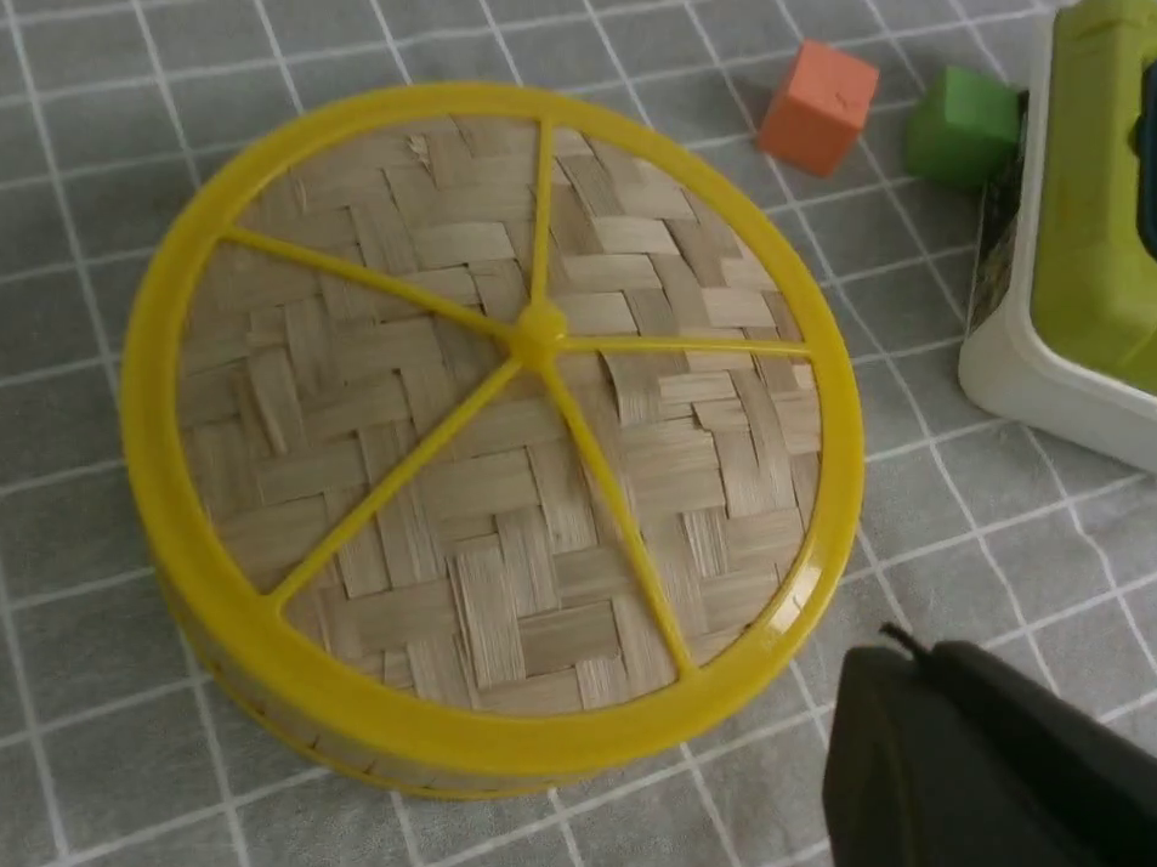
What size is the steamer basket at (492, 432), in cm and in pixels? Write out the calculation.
True size ≈ 22.3 cm
Opposite edges: (151, 542), (830, 318)
Size in the image = √((830 - 151)² + (542 - 318)²) = 715 px
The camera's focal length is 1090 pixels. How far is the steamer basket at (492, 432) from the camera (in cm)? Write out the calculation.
Distance from the camera = focal length × true size / size in the image = 1090 × 22.3 / 715 = 34.0 cm
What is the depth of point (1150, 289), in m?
0.391
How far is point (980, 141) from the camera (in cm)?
47.5
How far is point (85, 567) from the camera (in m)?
0.365
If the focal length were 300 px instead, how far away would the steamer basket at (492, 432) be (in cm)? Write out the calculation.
Distance from the camera = focal length × true size / size in the image = 300 × 22.3 / 715 = 9.4 cm
